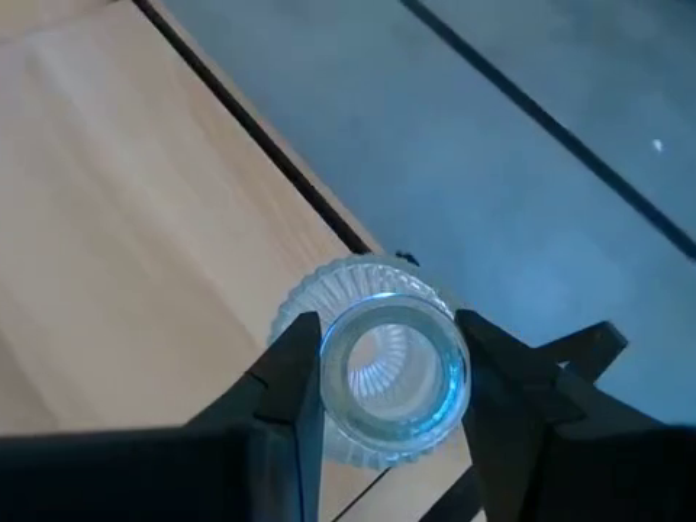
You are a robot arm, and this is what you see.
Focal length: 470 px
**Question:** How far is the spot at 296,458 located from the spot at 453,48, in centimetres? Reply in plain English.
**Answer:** As the crow flies, the spot at 296,458 to the spot at 453,48 is 184.4 cm.

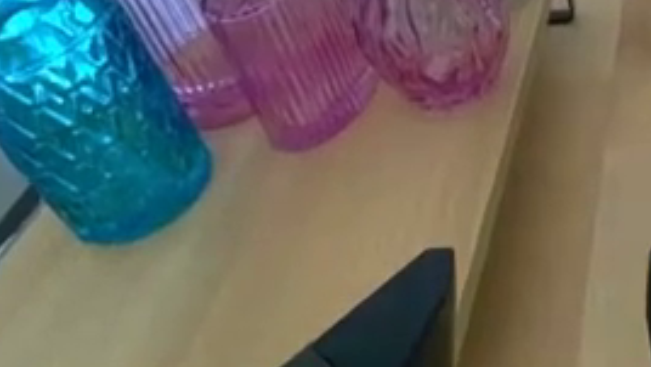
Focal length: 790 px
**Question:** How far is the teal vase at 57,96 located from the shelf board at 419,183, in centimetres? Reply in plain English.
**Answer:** As the crow flies, the teal vase at 57,96 to the shelf board at 419,183 is 12.7 cm.

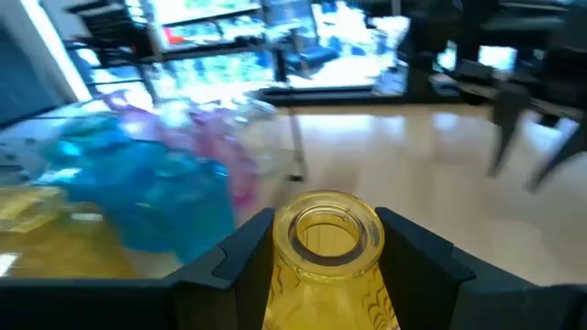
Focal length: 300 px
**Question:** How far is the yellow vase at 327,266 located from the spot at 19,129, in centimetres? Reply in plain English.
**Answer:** As the crow flies, the yellow vase at 327,266 to the spot at 19,129 is 442.4 cm.

